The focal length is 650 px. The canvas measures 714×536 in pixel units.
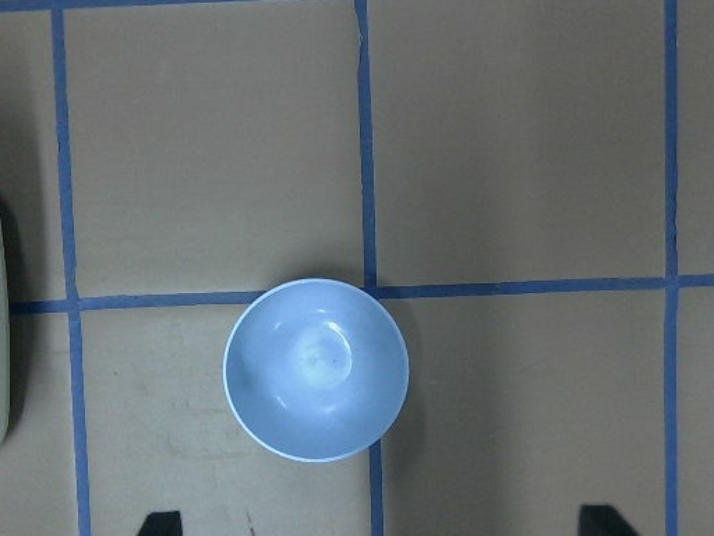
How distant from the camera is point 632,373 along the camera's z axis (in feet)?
1.751

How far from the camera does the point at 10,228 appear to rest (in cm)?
51.3

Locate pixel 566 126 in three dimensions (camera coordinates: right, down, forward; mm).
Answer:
(167, -113, 528)

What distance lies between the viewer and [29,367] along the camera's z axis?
516 mm

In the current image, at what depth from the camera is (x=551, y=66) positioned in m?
0.527

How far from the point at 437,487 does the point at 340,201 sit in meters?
0.248

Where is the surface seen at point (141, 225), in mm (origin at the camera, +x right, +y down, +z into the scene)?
(-174, -34, 518)

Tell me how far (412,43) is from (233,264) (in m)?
0.226

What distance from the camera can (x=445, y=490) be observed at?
53.1 centimetres

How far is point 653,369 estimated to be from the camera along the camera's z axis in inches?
21.03

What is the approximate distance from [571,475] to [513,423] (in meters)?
0.064

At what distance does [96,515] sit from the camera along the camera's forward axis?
0.520m

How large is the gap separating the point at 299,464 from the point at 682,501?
31.7 cm

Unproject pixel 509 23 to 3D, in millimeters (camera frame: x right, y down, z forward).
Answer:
(120, -194, 525)

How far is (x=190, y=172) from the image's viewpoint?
1.701 feet

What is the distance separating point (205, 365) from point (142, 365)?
51 mm

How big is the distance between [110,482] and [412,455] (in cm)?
25.0

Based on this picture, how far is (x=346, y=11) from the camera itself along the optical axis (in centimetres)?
52.0
